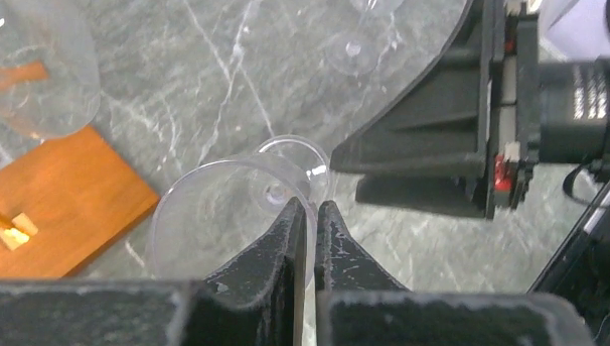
[request] Estimate the camera's range to the point at (459, 39). Report lengths in m. Answer in a sentence.
[reply] It's about 0.215 m away.
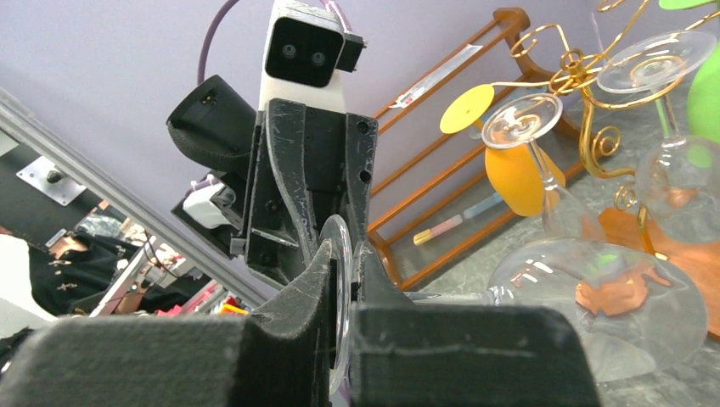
[request] Estimate the camera's range to the point at (123, 202). Report lengths in m. Answer in a sentence.
[reply] It's about 0.743 m away.
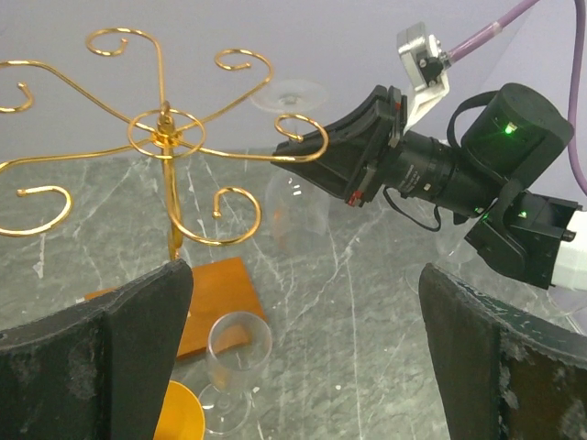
[request] Estimate the camera's range to the rack at (168, 137). Report lengths in m. Answer in a sentence.
[reply] It's about 0.313 m away.
